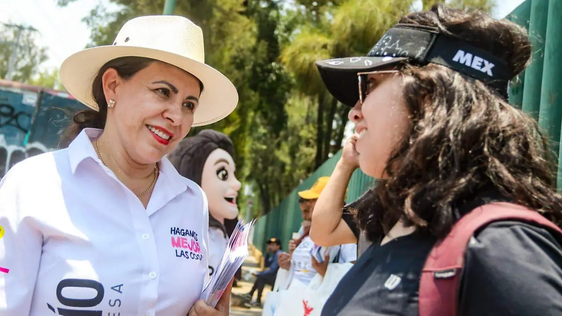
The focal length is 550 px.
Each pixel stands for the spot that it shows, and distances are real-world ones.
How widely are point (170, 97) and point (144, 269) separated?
76 cm

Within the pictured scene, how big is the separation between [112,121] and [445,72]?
1.53 meters

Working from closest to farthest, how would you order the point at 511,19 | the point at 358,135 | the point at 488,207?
the point at 488,207
the point at 358,135
the point at 511,19

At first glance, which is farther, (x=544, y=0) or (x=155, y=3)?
(x=155, y=3)

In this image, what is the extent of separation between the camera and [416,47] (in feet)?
4.82

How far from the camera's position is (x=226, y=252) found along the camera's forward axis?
2375 mm

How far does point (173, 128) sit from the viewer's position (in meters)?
2.41

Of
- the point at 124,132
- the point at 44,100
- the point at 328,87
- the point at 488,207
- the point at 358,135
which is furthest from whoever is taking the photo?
the point at 44,100

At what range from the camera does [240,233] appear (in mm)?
2430

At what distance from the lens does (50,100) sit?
10.1 meters

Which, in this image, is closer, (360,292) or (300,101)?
(360,292)

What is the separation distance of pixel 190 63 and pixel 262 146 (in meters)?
25.0

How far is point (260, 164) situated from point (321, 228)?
26336 mm

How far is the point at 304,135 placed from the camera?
2647 cm

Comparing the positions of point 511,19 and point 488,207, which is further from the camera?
point 511,19

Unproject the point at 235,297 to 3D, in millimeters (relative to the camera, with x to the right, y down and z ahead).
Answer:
(-1045, 3222, 12758)

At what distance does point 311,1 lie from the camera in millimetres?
16312

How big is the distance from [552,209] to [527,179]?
88 millimetres

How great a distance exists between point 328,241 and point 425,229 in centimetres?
168

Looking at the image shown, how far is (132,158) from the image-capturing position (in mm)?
2387

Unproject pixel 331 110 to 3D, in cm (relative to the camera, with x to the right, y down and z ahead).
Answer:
(153, -143, 1677)

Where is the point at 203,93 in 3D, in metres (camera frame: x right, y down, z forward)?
(-0.40, -0.34, 2.86)

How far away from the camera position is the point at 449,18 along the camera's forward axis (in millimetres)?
1456
